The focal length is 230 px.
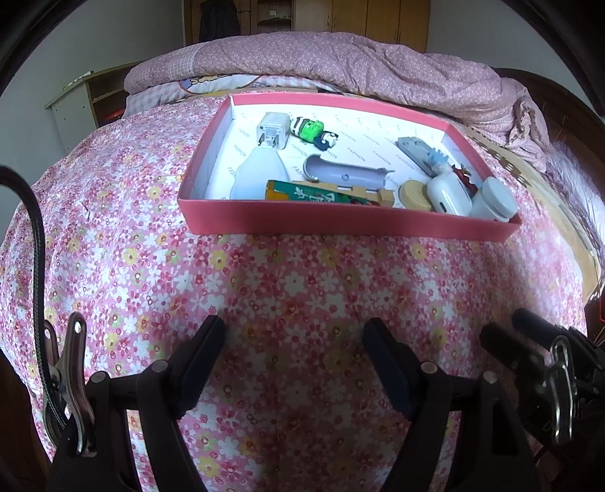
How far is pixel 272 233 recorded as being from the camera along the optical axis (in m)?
0.146

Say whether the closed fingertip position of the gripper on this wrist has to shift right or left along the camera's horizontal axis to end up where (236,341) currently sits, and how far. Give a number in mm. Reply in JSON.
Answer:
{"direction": "left", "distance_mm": 29}

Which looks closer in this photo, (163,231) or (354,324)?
(354,324)

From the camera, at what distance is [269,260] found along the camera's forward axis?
137mm

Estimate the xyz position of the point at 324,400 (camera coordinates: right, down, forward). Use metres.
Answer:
(0.016, 0.070, 0.099)

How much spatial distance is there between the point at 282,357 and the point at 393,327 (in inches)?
2.55

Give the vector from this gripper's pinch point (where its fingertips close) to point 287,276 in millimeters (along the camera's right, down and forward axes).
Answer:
(-3, -25, 2)

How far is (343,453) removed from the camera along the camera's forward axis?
0.276 feet

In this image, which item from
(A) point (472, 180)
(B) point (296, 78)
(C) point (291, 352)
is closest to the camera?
(C) point (291, 352)

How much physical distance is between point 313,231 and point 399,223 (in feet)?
0.185

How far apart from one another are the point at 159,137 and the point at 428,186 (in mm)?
297

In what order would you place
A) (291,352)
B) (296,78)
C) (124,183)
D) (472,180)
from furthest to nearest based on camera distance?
(296,78), (472,180), (124,183), (291,352)

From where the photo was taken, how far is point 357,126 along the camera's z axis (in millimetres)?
231

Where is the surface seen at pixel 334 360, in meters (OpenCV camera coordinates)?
(0.022, 0.052, 0.110)

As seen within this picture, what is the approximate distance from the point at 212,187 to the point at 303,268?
96 mm

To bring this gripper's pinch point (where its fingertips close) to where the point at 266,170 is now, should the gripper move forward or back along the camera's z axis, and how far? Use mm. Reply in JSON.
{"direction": "forward", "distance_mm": 25}

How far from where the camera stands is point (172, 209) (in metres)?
0.158

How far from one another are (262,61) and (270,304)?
0.704m

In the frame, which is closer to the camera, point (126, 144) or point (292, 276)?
point (292, 276)

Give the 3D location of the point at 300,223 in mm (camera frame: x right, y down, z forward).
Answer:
(4, -21, 137)

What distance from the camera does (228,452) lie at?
8.2 cm

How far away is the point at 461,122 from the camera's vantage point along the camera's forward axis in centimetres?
55.9

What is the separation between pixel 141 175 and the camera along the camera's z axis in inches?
6.87

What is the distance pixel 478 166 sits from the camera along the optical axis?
0.184m

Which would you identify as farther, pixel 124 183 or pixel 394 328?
pixel 124 183

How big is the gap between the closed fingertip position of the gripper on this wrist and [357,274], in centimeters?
4.7

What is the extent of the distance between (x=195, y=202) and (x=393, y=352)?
12.2 cm
